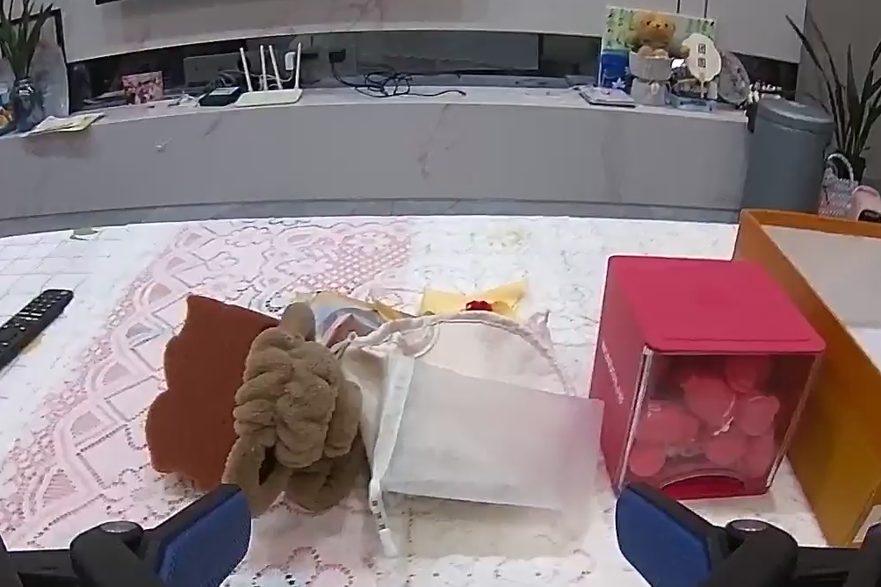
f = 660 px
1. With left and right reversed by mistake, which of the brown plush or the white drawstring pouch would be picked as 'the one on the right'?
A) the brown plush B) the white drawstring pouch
A
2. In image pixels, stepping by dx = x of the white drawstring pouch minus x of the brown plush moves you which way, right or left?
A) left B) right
B
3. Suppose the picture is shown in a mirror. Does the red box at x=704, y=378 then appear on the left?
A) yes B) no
A
